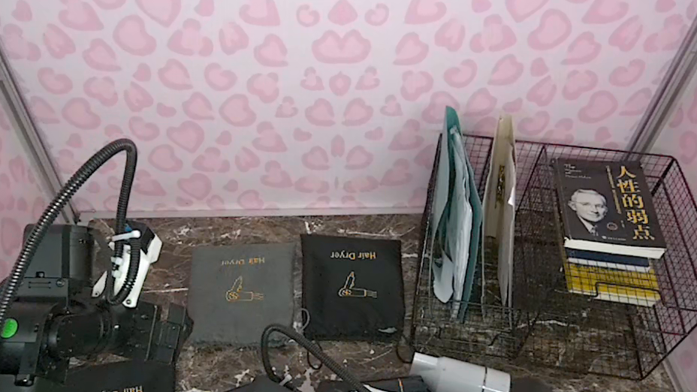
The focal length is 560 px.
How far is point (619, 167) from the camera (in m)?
0.983
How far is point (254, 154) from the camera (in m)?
1.162
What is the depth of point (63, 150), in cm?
114.5
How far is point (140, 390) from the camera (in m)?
0.959
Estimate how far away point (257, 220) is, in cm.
123.7
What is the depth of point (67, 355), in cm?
46.9
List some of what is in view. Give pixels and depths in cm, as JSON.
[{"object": "black pouch at back", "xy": [351, 286], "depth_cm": 110.5}, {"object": "yellow striped book", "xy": [583, 269], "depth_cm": 98.4}, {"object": "black wire basket", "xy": [620, 236], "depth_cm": 88.3}, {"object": "black portrait book", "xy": [607, 206], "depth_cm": 93.3}]
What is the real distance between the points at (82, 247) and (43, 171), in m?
0.714
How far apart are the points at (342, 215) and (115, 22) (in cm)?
58.0
